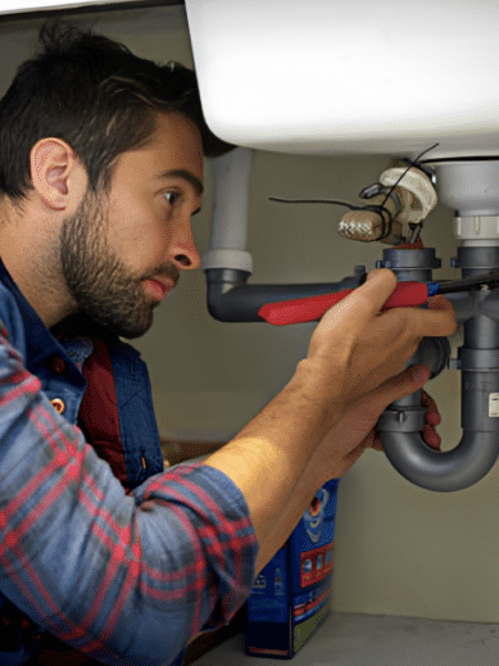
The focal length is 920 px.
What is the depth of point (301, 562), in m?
1.245
